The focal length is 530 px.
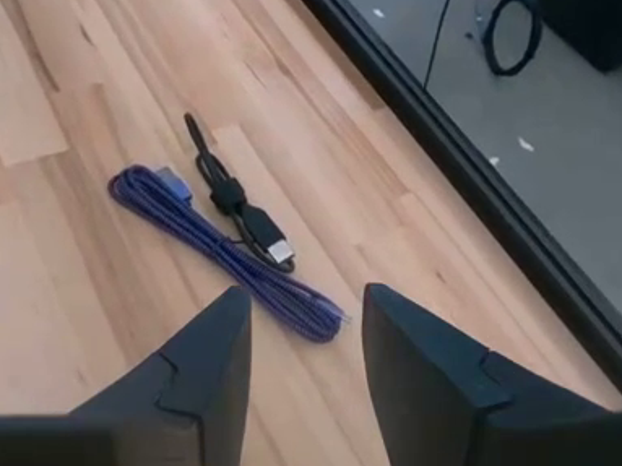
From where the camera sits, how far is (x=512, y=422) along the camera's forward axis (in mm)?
61

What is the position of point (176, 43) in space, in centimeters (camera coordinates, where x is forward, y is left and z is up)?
(41.0, 10.8, 15.3)

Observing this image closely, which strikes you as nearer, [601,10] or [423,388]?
[423,388]

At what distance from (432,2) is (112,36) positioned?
198.4 centimetres

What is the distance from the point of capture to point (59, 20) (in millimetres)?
385

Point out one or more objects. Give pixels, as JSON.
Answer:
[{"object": "purple cable", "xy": [220, 250]}, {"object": "short black cable", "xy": [236, 203]}]

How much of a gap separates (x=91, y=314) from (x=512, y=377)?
262mm

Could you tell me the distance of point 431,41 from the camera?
197.5cm

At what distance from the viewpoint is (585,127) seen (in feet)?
6.511

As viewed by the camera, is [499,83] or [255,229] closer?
[255,229]

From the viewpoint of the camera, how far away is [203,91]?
1.290 feet

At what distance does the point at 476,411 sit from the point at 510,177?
1786 mm

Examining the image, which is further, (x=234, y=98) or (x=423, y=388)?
(x=234, y=98)

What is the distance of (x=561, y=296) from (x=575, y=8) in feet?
7.180

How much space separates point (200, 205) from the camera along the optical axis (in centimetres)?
34.2

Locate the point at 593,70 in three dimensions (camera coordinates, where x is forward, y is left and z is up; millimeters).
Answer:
(2189, -1121, 651)

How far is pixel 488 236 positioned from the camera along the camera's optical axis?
1.335ft

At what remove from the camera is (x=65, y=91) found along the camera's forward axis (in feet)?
1.161
